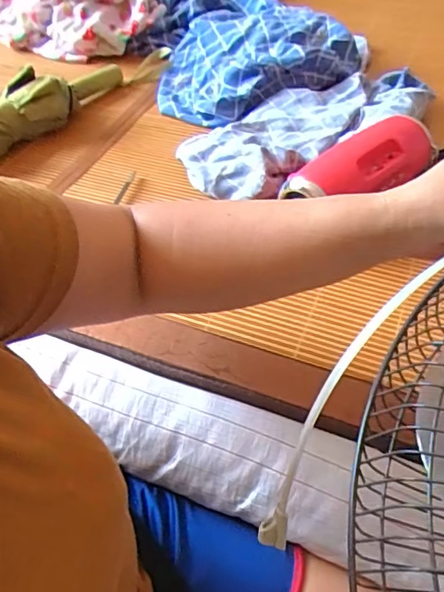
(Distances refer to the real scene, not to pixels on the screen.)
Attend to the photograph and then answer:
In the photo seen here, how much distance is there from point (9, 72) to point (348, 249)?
82.2 cm

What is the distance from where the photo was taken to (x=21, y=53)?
95.7 centimetres

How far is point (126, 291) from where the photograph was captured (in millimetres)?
406

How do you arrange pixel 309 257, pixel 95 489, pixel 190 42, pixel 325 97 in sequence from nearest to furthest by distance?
pixel 95 489 → pixel 309 257 → pixel 325 97 → pixel 190 42

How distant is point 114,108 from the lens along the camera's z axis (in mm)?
806

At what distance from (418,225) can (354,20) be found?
0.871 metres

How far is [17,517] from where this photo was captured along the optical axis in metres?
0.242

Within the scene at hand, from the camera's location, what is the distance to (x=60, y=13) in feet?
2.992

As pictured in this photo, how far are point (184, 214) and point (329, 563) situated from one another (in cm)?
34.9

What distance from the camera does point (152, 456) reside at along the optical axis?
0.488m

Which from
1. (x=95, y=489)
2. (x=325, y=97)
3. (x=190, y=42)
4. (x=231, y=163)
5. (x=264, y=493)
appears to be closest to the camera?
(x=95, y=489)

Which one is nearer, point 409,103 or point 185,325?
point 185,325

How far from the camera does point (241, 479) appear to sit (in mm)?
466

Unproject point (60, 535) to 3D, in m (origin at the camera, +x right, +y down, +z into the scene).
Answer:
(-0.080, 0.118, 0.258)

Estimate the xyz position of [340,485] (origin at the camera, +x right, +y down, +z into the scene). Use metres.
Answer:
(0.098, 0.157, 0.437)

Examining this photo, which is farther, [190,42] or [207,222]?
[190,42]

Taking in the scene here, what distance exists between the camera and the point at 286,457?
0.451 metres

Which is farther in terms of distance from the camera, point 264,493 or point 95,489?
point 264,493

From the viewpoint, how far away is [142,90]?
836 millimetres

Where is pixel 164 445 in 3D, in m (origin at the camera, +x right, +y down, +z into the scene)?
(-0.053, 0.137, 0.479)

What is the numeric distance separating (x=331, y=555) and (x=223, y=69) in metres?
0.642

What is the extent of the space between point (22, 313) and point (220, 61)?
627mm

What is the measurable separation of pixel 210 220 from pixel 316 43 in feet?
1.719
